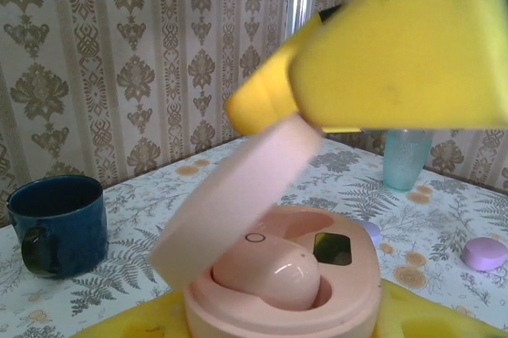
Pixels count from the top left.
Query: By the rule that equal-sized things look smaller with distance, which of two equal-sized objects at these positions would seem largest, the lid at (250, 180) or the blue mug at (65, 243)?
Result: the lid
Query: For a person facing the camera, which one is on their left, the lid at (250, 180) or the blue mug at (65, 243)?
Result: the lid
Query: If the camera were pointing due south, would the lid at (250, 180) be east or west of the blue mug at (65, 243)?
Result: west
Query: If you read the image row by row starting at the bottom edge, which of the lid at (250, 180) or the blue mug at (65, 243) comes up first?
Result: the blue mug
